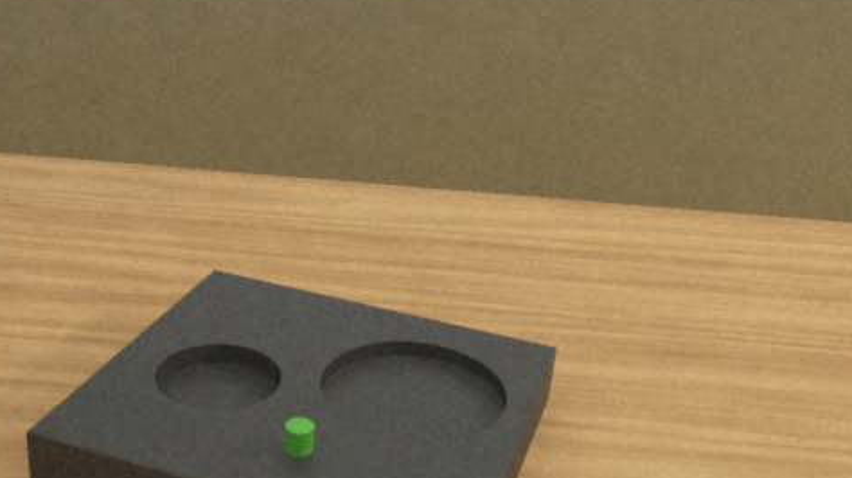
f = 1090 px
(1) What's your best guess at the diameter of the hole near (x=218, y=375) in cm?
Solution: Approximately 3.1 cm
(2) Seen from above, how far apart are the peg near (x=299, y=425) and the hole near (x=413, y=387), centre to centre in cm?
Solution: Approximately 3.9 cm
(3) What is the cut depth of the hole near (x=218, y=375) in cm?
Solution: Approximately 0.6 cm
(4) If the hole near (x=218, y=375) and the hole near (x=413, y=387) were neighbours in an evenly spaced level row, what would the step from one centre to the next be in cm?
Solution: Approximately 4.8 cm
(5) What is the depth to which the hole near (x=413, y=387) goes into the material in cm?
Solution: Approximately 0.4 cm
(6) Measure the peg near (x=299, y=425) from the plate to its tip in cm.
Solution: Approximately 0.6 cm
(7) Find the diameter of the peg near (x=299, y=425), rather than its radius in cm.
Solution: Approximately 0.6 cm
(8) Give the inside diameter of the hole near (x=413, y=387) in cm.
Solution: Approximately 4.6 cm
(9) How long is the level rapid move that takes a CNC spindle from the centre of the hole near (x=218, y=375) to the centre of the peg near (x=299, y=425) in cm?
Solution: Approximately 3.6 cm
